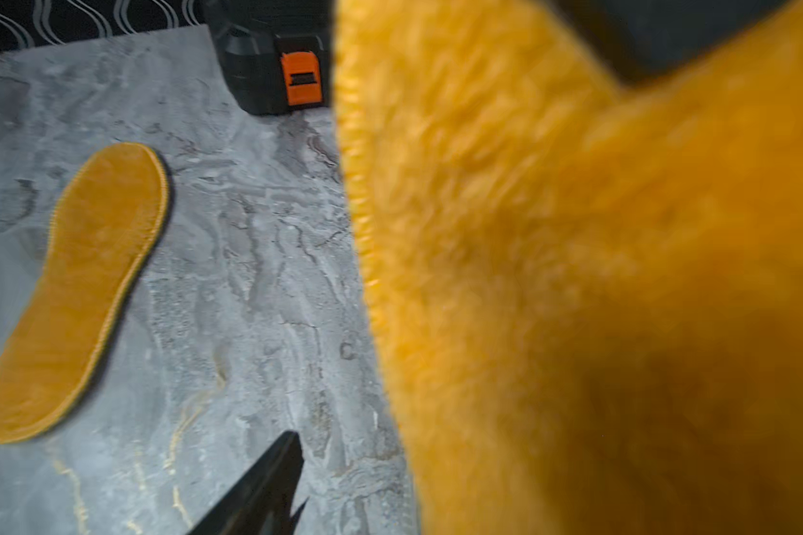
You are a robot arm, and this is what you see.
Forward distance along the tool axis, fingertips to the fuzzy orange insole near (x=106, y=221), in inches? 7.6 in forward.
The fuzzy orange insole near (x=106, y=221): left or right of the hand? From what I can see, left.
